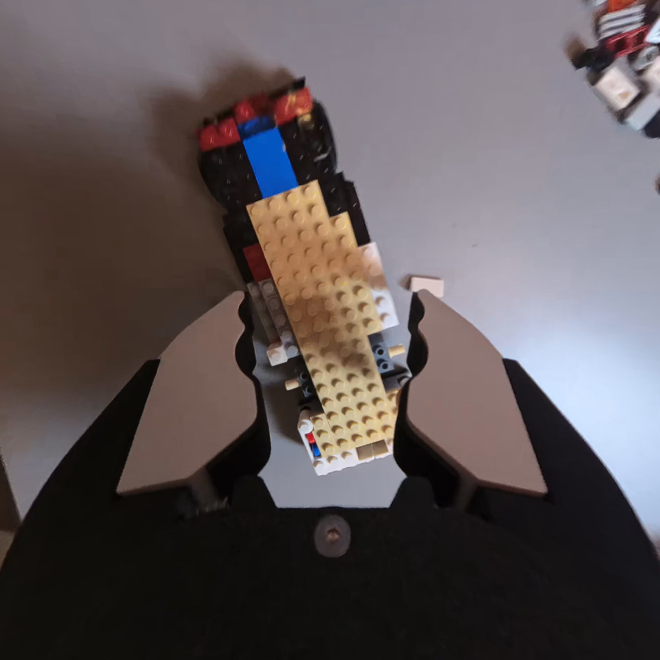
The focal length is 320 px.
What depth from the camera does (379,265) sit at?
0.464ft

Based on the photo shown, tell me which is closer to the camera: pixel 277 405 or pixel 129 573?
pixel 129 573

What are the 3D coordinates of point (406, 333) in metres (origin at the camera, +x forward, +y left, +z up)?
(0.171, -0.041, -0.001)

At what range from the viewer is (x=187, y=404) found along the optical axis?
0.078 metres

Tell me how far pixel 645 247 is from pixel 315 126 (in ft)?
0.571

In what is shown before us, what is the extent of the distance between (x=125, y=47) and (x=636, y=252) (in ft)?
0.852

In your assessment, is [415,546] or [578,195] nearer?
[415,546]

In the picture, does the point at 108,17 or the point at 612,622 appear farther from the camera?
the point at 108,17

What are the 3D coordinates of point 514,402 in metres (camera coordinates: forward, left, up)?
(0.077, -0.044, -0.017)

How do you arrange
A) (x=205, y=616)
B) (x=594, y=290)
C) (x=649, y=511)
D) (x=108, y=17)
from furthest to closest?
(x=649, y=511) → (x=594, y=290) → (x=108, y=17) → (x=205, y=616)

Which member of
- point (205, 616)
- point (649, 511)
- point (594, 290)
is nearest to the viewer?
point (205, 616)

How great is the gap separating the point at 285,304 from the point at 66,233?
4.56 inches

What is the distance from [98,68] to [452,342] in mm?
187

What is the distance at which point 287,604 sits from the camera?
0.045 metres

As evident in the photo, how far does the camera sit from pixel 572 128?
0.142m

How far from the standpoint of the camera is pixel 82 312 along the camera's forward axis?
168 mm

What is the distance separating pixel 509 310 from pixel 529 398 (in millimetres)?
104

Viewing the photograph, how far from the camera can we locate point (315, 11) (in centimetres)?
12.8

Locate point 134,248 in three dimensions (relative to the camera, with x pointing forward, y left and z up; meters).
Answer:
(0.158, 0.098, 0.041)

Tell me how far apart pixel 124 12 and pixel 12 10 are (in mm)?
47

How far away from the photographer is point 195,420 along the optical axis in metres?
0.074

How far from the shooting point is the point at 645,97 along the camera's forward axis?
0.131 meters

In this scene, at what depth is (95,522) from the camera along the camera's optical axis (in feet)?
0.187
